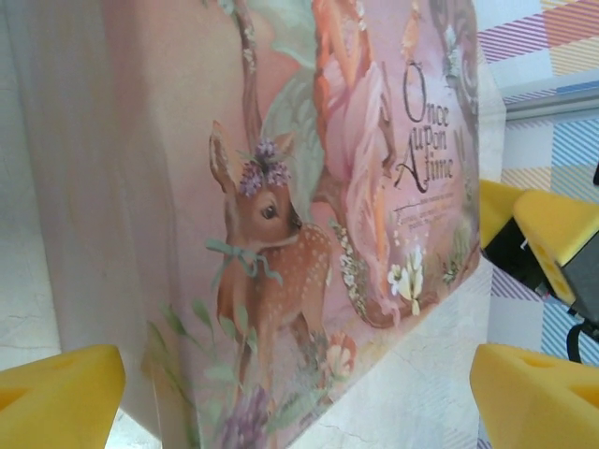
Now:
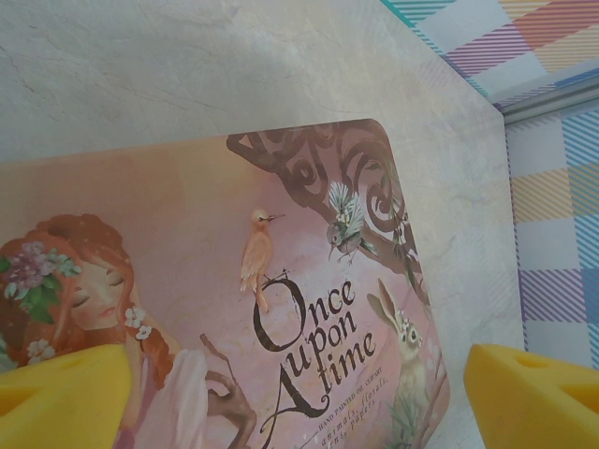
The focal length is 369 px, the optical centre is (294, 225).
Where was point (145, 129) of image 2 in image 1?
out of view
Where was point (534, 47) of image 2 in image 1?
[552, 44]
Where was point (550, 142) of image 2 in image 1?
[540, 143]
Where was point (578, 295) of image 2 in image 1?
hidden
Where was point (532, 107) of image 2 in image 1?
[531, 107]
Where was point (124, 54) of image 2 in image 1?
out of view
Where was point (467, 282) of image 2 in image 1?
hidden
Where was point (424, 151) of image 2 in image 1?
hidden
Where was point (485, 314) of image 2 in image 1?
hidden
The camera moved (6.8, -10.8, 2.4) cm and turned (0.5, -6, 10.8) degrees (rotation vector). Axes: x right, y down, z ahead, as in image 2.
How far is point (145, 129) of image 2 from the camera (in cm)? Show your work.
Match in image 1: out of view, so can't triangulate
Depth by eye ≈ 20.0 cm
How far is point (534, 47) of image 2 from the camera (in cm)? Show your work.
Match in image 1: (552, 44)
Lens distortion: small
Corrected for the turn = (552, 44) rotated by (-0.5, 6, -10.8) degrees = (570, -18)
Parallax in y = -18 - 47 = -65 px
Pixels from centre = -18 - 225 = -243 px
Depth = (focal length * move down - pixels from centre * move ahead) / parallax = (369 * (-10.8) - (-243) * 2.4) / (-65) = (-3985.2 - (-583.2)) / (-65) = -3402 / (-65) = 52.3 cm
